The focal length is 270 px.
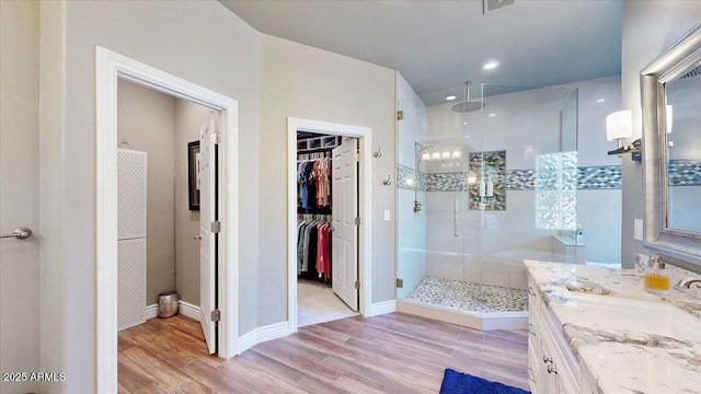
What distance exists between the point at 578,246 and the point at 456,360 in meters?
2.25

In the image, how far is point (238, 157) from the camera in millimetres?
2258

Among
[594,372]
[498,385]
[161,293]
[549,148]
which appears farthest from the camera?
[549,148]

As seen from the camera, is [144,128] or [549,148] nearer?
[144,128]

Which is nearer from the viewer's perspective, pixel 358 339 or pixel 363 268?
pixel 358 339

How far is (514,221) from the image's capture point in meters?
3.79

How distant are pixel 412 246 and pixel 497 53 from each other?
8.05ft

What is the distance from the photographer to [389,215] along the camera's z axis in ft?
10.5

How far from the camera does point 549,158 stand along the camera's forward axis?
3.62 m

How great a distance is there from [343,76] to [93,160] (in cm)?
224

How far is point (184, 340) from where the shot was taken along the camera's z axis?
97.3 inches

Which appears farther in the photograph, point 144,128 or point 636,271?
point 144,128

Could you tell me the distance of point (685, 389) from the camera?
0.63m

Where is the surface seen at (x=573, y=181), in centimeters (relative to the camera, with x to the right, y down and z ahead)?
(283, -20, 348)

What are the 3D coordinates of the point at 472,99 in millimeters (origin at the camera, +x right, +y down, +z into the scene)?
(1687, -1354, 3779)

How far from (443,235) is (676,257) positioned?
2900 mm

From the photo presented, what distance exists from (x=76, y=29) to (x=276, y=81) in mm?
1405

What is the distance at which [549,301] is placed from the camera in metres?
1.16

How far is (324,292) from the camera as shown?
3.82 m

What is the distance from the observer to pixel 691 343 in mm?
835

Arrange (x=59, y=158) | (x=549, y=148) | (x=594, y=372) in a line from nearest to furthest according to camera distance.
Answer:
1. (x=594, y=372)
2. (x=59, y=158)
3. (x=549, y=148)

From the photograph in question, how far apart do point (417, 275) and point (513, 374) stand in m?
1.93

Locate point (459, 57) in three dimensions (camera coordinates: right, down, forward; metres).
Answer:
(1.16, -1.49, 2.91)
